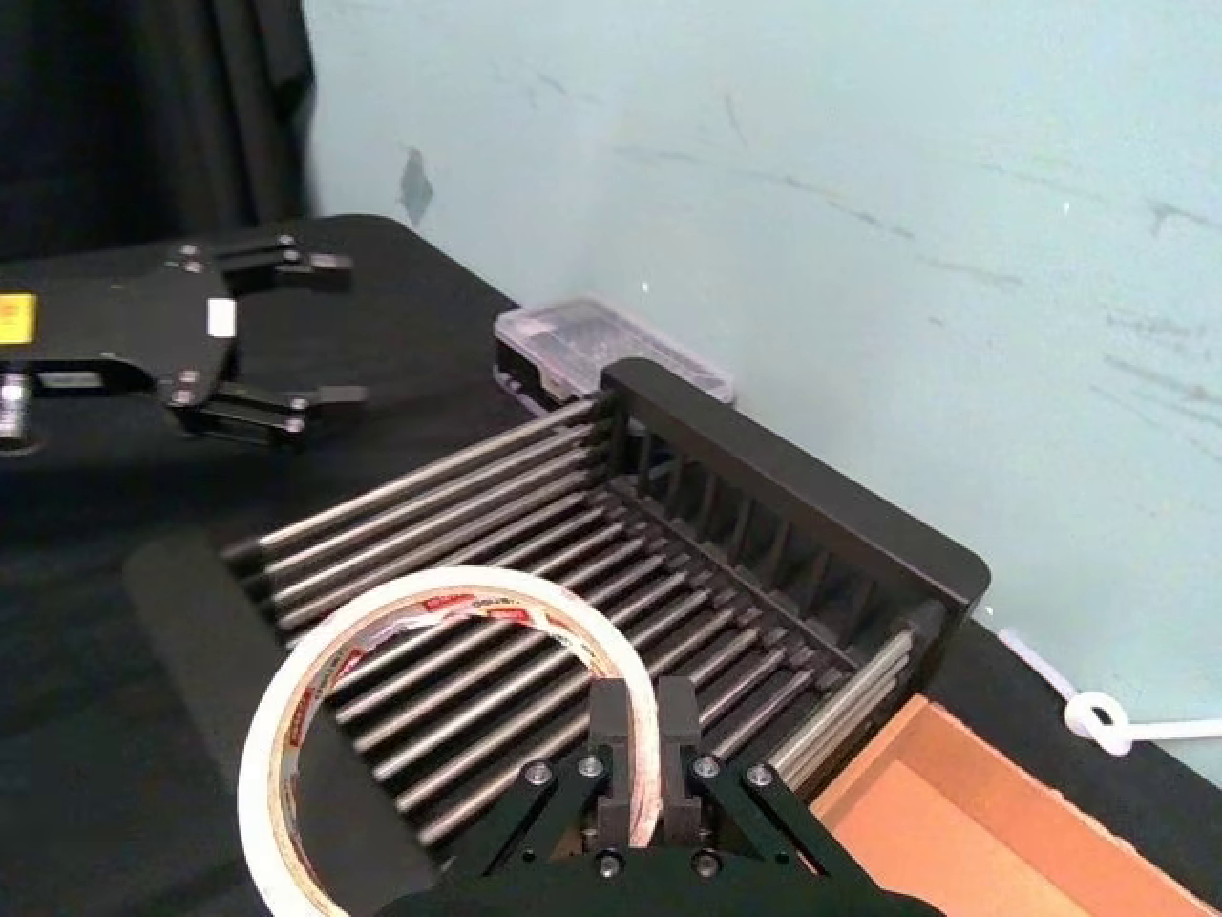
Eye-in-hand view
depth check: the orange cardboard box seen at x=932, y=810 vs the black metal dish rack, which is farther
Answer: The black metal dish rack.
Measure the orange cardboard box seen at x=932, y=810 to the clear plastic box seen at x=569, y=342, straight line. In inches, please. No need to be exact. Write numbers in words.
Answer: Thirteen inches.
